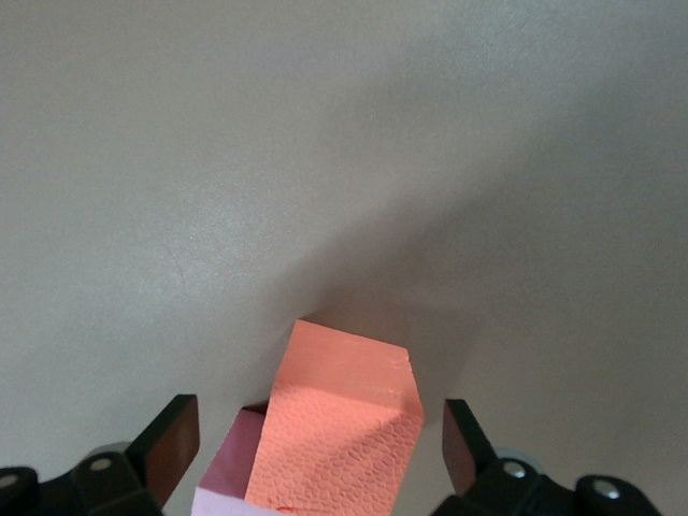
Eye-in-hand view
**Question:** The pink block @ (232, 473) — depth? I need it in mm. No need to be exact. Number only.
**Answer:** 187

**Question:** Which object, the surface at (141, 70) or the orange block @ (339, 430), has more distance to the camera?
**Answer:** surface at (141, 70)

**Question:** How far into the scene is the surface at (42, 186), counting from the camera? I need it in mm. No need to be exact. Number only.
**Answer:** 208

**Question:** What's the range from the camera to the surface at (235, 439)? I need it in mm. No need to be exact. Number only.
**Answer:** 208

**Question:** Do you think the surface at (75, 319) or the surface at (285, 405) is closer to the camera?
**Answer:** surface at (285, 405)

**Question:** How much distance lies between the orange block @ (339, 430) and the surface at (75, 319), point to point? I need it in mm. No need to be exact. Number only.
**Answer:** 160

